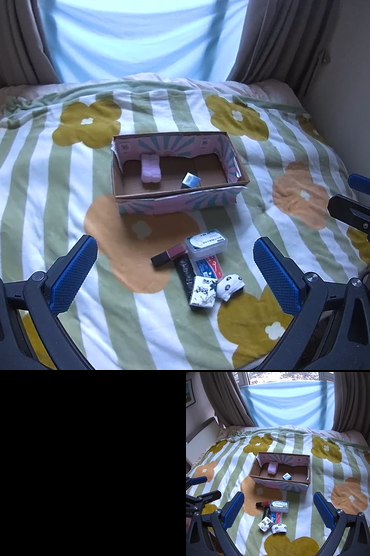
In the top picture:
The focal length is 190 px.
How wide is the pink pack at column 150, row 168 from the gripper's point of view? Use centimetres. Format: JSON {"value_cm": 5.0}
Give me the depth of the floral packet at column 203, row 292. Use centimetres. Format: JSON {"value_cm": 32.1}
Which is closer to where the photo was taken from, the dark red stick at column 168, row 256 or the pink pack at column 150, row 168? Format: JSON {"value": "dark red stick"}
